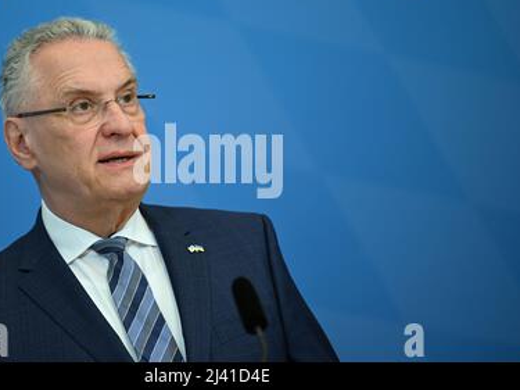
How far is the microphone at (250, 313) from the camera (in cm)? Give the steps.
Edges: (237, 277), (267, 360)
Actual size across the line of sight ≈ 10.0 cm
Size in the image = √((267 - 237)² + (360 - 277)²) = 88 px
Focal length ≈ 2760 px
Distance from the camera = focal length · actual size / size in the image = 2760 · 10.0 / 88 = 313.6 cm
